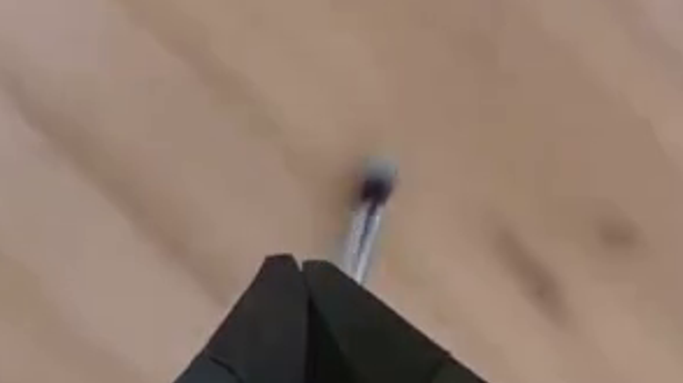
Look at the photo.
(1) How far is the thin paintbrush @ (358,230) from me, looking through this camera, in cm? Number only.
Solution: 15.5
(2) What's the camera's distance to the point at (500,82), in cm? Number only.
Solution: 15.4
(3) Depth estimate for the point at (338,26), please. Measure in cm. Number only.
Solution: 14.6
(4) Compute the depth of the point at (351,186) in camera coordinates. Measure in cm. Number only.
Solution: 15.3
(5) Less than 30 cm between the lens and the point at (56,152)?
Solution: Yes.
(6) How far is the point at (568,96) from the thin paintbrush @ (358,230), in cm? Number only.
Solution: 5.0
